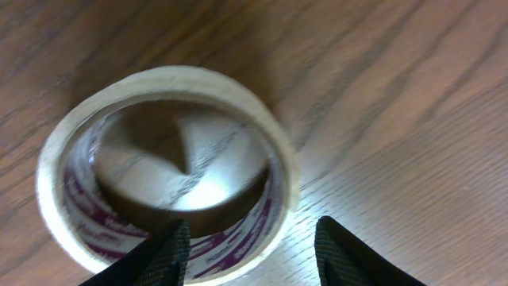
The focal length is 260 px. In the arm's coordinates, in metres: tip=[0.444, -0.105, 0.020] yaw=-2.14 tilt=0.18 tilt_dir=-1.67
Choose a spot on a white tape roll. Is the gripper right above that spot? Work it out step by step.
White tape roll: at (96, 237)
Where the gripper would land: (241, 193)
Error right in the image ≈ -0.060 m
Error up in the image ≈ -0.006 m
Image right, in the arm's axes = (cos(yaw), sin(yaw)) = (cos(-2.14), sin(-2.14)) = (-0.539, -0.842)
Image up, in the arm's axes = (-sin(yaw), cos(yaw)) = (0.842, -0.539)
Move = error right × image right + error up × image up = -0.060 × (-0.539, -0.842) + (-0.006) × (0.842, -0.539) = (0.027, 0.054) m
New position = tip + move = (0.444, -0.105) + (0.027, 0.054) = (0.471, -0.051) m
Distance to move = √(0.027² + 0.054²) = 0.060 m
Lined up (within 0.02 m)? 0.060 ≥ 0.02, so no
